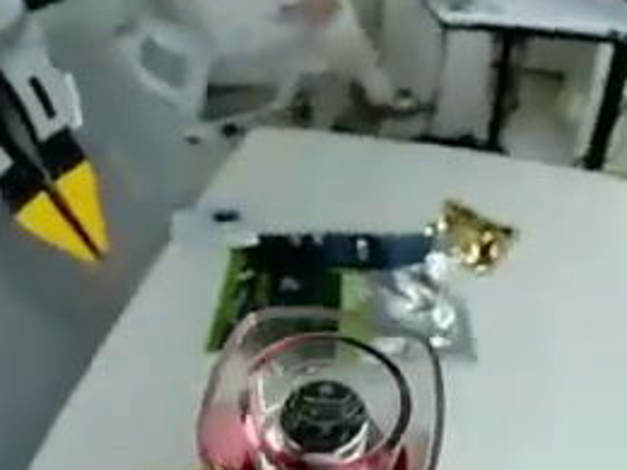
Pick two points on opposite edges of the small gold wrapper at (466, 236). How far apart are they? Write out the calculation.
Actual size ≈ 5.8 cm
Edges: (438, 222), (505, 255)
Size in the image = √((505 − 438)² + (255 − 222)²) = 75 px
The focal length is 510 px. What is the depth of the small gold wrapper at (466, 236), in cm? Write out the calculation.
Distance from the camera = focal length × actual size ÷ size in the image = 510 × 5.8 ÷ 75 = 39.4 cm
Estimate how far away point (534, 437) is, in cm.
24.4
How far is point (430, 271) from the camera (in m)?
0.34
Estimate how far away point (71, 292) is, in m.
0.32
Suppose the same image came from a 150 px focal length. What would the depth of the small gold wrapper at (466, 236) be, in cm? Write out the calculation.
Distance from the camera = focal length × actual size ÷ size in the image = 150 × 5.8 ÷ 75 = 11.6 cm
